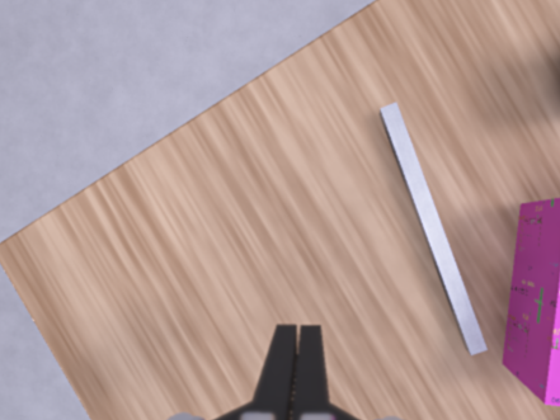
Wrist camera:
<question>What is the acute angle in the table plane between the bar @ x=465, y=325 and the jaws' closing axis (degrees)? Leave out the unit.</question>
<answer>69</answer>
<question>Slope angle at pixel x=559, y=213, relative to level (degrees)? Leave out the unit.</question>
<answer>90</answer>
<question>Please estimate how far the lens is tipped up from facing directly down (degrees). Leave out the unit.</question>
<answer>11</answer>
